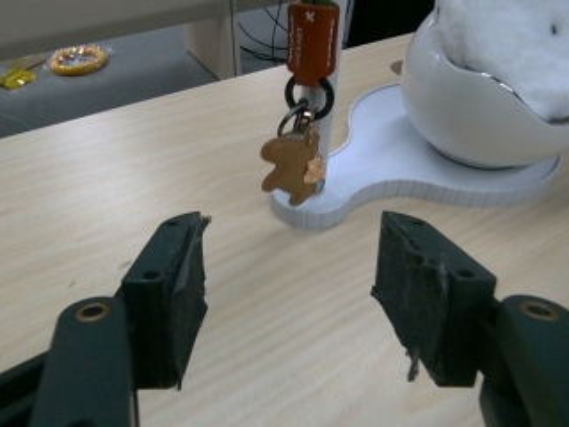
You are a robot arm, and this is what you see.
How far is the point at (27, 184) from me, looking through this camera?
Somewhere near 286 mm.
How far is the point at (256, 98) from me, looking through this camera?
Somewhere near 386 mm.
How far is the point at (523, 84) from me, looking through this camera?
Somewhere near 230 mm.
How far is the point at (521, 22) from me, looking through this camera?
Somewhere near 231 mm.
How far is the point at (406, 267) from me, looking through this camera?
Somewhere near 89 mm.
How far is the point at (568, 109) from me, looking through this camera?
Somewhere near 234 mm.
